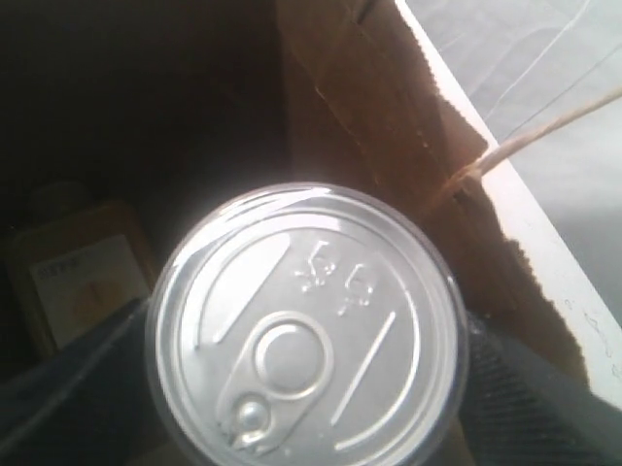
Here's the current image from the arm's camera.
How far is the twine handle near (520,143) from where the picture was taken? Report lengths in mm.
Answer: 593
From the camera's point of view, which is nearer: the point at (491,75) or the pull-tab metal can near (306,331)?
Answer: pull-tab metal can near (306,331)
Give me the range from the camera to the point at (440,67). Report lengths in mm.
Answer: 562
depth of the point at (598,331)
Report lengths in mm.
Answer: 453
What is the range offset of the point at (607,18) behind the point at (238,383)? Report lengths in mm.
Answer: 396
The point at (293,293) from the twine handle near (520,143), distance? Report lengths in mm.
Answer: 576
